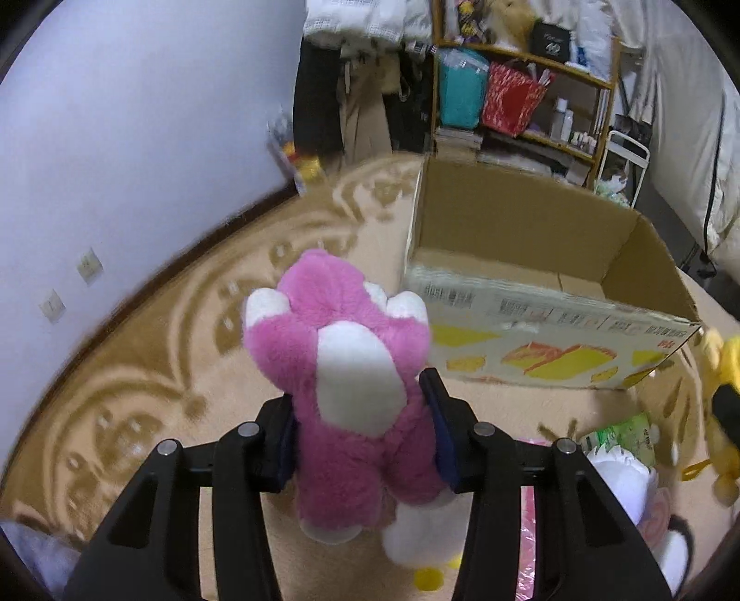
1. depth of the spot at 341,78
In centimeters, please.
79.5 cm
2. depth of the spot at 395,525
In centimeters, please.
13.7 cm
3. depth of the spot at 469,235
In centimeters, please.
26.5 cm
